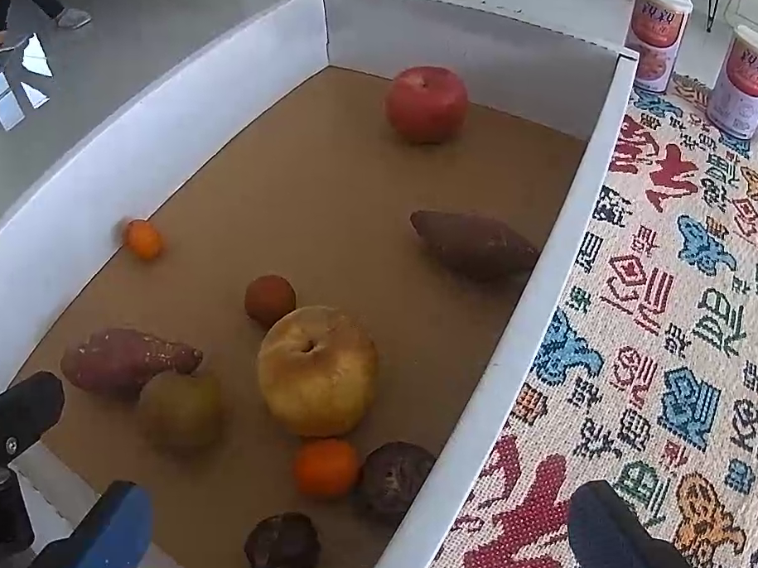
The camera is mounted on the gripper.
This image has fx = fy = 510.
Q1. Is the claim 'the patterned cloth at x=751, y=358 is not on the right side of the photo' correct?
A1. no

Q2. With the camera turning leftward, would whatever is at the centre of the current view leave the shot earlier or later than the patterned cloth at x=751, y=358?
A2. later

